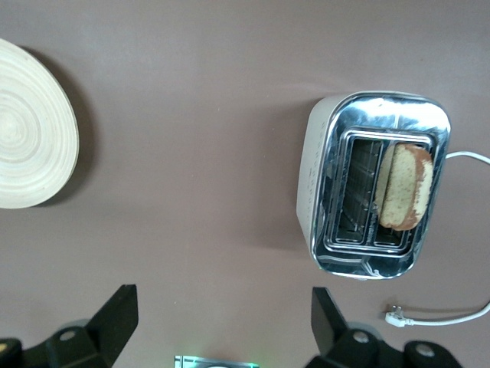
- from the fingertips, is the bread at pixel (403,184) under 650 mm away
Yes or no?
= Yes.
- What's the planar correction from the current tool axis to the toaster at pixel (353,128)? Measure in mm. Leave out the unit. Count right and up as positive.
= [141, 105]
- how much further forward from fingertips to the toaster at pixel (353,128)
Measure in mm. Leave out the unit.
= 205
